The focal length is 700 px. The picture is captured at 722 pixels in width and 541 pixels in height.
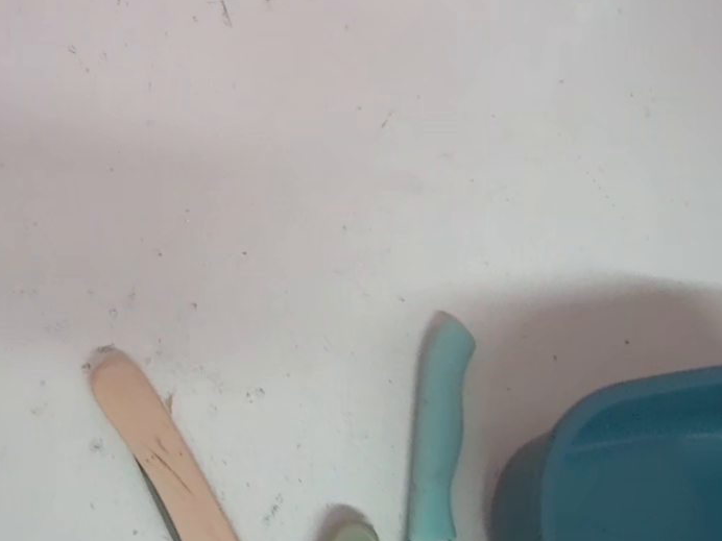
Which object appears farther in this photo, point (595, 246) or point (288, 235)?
point (595, 246)

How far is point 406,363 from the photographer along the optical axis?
33.3 centimetres

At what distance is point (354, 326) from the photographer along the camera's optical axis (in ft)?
1.084

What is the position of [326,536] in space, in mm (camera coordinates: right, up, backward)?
(-17, -99, -299)

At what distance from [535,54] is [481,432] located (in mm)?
194

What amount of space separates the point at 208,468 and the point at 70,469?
0.057m

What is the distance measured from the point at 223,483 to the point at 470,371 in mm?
119

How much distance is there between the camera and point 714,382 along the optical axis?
0.973 ft

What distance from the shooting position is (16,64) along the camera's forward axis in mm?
319

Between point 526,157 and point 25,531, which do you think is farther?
point 526,157

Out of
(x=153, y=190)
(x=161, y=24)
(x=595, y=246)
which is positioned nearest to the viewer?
(x=153, y=190)

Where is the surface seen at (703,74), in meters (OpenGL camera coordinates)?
(0.175, 0.102, -0.436)

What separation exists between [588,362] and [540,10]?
0.183 metres

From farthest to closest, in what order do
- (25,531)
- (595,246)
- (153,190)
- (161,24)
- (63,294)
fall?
(595,246), (161,24), (153,190), (63,294), (25,531)

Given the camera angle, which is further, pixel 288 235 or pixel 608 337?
pixel 608 337

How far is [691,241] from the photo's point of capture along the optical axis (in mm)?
395

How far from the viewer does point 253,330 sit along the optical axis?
31.6 centimetres

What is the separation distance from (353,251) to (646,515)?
0.151 meters

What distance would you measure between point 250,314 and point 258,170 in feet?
0.223

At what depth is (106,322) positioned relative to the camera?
0.972 ft

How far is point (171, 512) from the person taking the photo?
278mm

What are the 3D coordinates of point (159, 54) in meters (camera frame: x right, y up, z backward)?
(-0.104, 0.105, -0.344)

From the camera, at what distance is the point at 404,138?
36.9 centimetres
